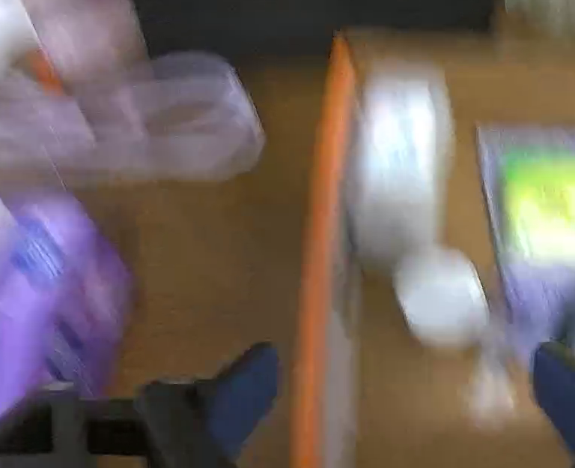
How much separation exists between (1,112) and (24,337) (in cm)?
25.3

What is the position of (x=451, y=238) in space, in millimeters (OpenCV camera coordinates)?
(88, 2, 293)

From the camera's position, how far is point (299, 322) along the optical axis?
288mm

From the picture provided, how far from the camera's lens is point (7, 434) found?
0.271 ft

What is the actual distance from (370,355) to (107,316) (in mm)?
138

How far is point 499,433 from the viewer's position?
0.761 ft

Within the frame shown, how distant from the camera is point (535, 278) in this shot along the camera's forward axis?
0.261m

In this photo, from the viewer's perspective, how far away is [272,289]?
30.2 cm

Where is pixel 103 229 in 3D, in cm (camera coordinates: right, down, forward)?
(-12.0, -0.2, 34.9)

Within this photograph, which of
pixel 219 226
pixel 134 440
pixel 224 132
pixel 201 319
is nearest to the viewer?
pixel 134 440

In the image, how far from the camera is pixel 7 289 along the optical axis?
240mm

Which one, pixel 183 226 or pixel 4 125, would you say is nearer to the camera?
pixel 183 226

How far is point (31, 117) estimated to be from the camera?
0.407m

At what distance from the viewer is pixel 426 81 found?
0.278 metres

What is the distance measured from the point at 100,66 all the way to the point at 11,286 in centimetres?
26.4

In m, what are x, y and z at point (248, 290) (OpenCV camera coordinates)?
(-0.021, 0.031, 0.304)

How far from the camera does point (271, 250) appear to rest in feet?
1.039

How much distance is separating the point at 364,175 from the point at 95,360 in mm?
166

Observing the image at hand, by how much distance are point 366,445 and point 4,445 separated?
0.193 meters

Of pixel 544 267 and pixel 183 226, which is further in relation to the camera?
pixel 183 226

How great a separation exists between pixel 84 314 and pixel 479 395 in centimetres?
19.4

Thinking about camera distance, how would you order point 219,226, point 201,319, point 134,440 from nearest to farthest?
point 134,440 → point 201,319 → point 219,226

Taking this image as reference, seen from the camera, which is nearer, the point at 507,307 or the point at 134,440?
the point at 134,440
